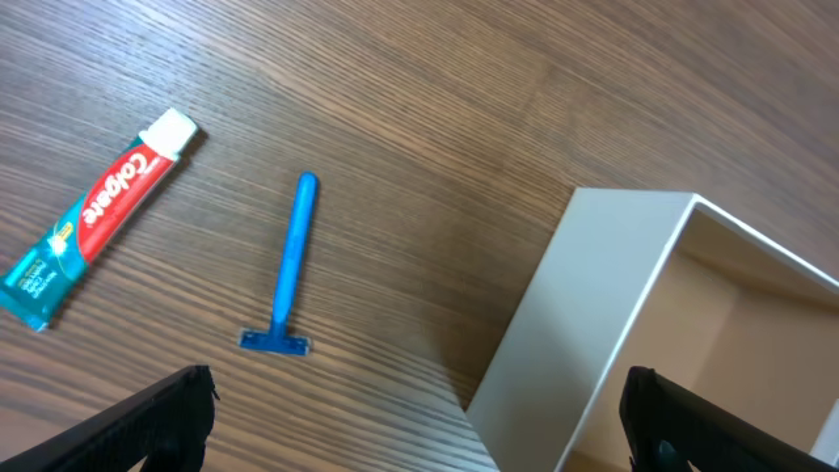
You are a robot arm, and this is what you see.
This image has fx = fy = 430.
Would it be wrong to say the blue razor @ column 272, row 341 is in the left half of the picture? no
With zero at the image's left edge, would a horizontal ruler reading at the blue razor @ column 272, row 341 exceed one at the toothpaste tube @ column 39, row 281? yes
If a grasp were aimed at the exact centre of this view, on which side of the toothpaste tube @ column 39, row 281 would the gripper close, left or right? right
